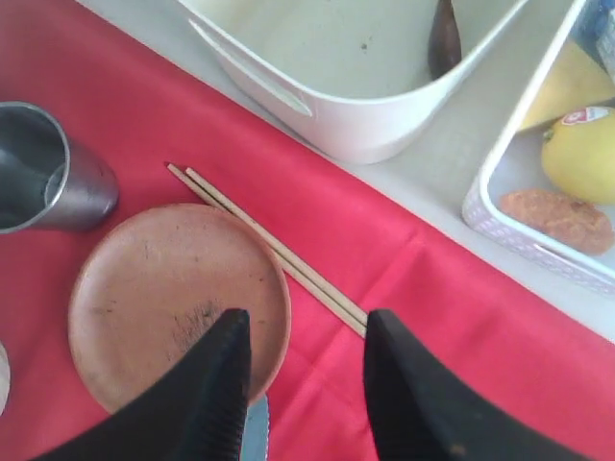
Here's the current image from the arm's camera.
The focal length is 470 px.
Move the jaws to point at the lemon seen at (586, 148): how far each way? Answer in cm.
right: 15.9, then up: 1.3
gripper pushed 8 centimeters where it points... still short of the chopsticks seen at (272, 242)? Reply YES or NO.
YES
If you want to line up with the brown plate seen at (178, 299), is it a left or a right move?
left
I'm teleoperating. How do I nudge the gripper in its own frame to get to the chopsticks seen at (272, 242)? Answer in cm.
left: 2.2, then down: 5.8, then forward: 19.3
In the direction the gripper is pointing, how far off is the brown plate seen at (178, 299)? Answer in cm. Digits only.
18.1
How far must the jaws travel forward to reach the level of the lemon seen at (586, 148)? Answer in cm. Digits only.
16.3
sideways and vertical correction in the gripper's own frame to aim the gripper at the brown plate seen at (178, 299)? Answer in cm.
left: 8.6, then down: 9.4
